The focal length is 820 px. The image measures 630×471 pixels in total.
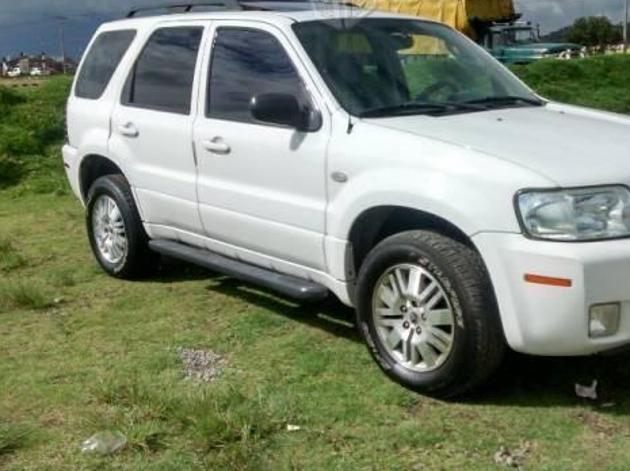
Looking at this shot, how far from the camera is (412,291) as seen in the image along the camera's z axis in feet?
12.8

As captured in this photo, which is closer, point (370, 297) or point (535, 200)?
point (535, 200)

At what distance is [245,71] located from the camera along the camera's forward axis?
4.91 m

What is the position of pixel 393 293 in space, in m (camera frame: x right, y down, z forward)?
(0.39, 0.28, 4.02)

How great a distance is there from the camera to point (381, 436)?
3615 millimetres

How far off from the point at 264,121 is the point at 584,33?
59560mm

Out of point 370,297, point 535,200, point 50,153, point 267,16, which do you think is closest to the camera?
point 535,200

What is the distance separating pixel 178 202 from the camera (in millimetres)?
5420

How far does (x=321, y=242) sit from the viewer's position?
172 inches

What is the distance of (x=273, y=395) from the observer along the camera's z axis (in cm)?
406

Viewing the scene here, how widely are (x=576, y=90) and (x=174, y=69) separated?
15213 millimetres

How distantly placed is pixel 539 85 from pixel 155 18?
14199 millimetres

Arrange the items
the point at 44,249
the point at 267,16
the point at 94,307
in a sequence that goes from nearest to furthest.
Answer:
the point at 267,16, the point at 94,307, the point at 44,249

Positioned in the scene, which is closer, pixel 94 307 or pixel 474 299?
pixel 474 299

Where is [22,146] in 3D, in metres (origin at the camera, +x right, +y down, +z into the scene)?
(-4.58, -1.39, 13.03)

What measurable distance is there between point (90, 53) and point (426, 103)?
319cm

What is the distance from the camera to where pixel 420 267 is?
12.6 ft

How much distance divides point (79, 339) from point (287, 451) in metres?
2.12

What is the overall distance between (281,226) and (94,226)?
243 cm

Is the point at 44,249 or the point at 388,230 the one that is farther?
the point at 44,249

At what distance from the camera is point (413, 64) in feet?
16.0

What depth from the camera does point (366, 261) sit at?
4080 mm

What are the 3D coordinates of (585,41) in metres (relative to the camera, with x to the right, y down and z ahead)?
(19.36, -13.89, 58.16)
